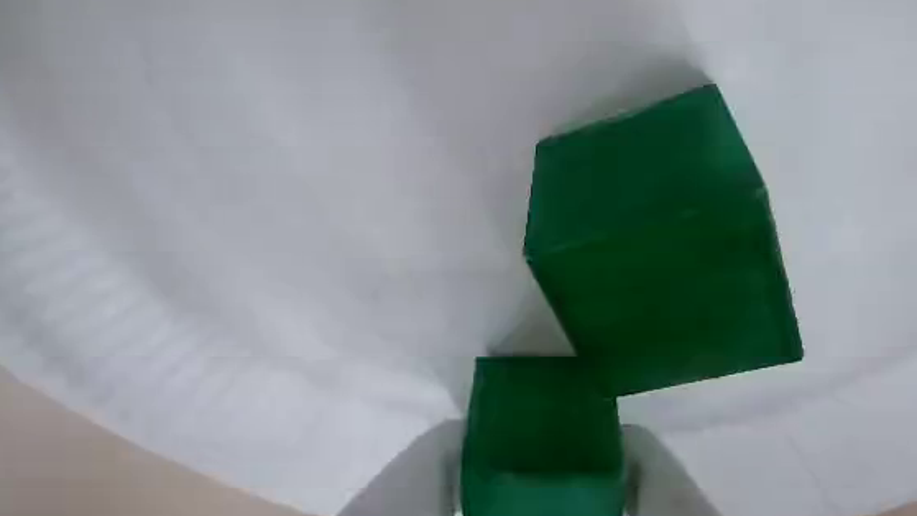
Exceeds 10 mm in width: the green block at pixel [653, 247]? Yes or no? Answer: yes
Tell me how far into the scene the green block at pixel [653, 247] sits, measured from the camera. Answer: 6.4 cm
